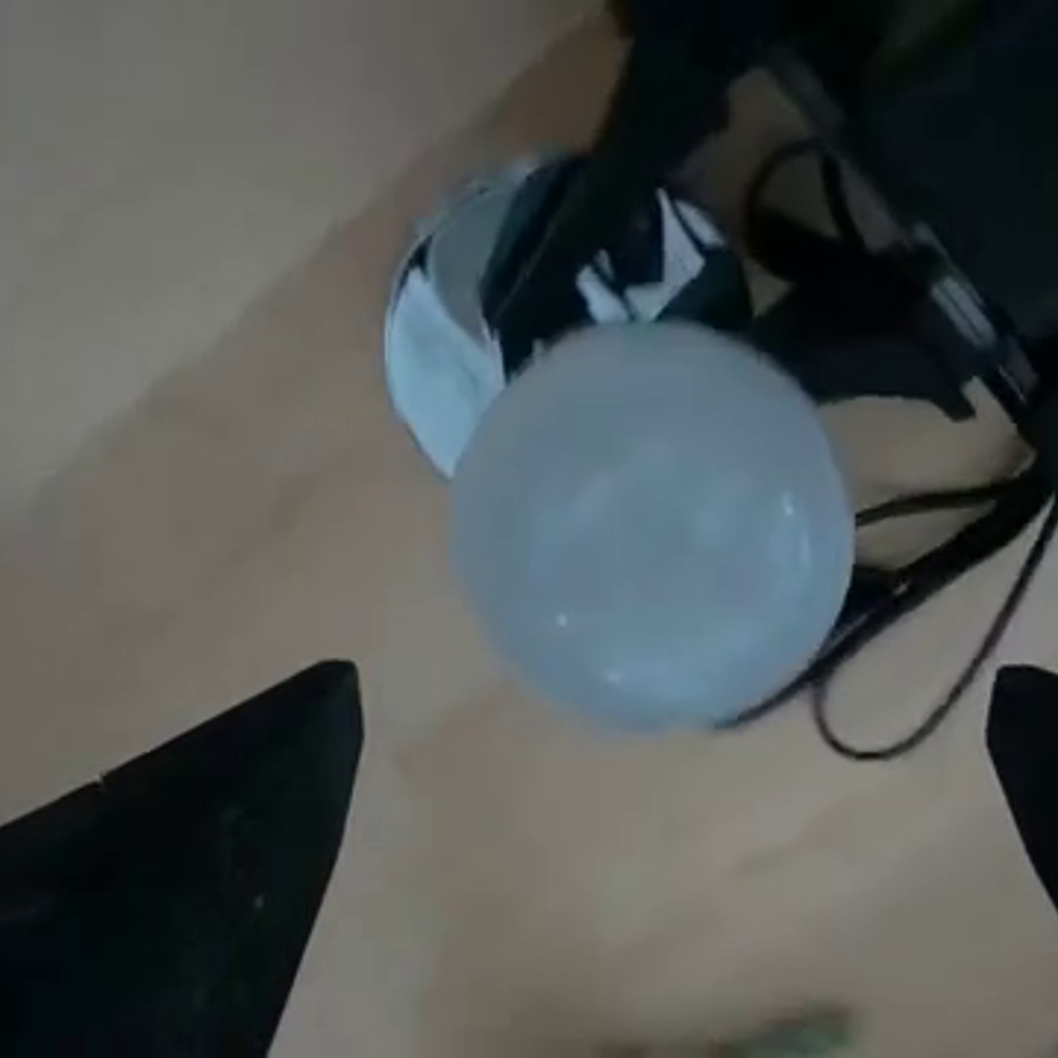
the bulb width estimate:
59 millimeters
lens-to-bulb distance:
130 millimeters
